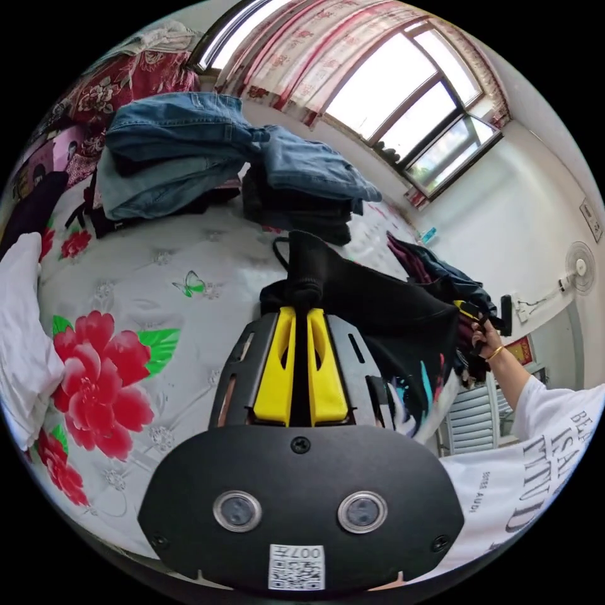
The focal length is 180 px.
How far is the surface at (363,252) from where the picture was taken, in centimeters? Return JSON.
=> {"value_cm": 65.5}
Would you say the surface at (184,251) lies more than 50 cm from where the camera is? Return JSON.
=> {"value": false}
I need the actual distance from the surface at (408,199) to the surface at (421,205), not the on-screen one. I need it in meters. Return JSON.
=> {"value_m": 0.192}
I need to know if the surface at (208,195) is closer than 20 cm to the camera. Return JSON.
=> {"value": false}
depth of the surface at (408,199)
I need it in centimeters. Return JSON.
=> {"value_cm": 180.4}
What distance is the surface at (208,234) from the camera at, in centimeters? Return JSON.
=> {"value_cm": 32.8}
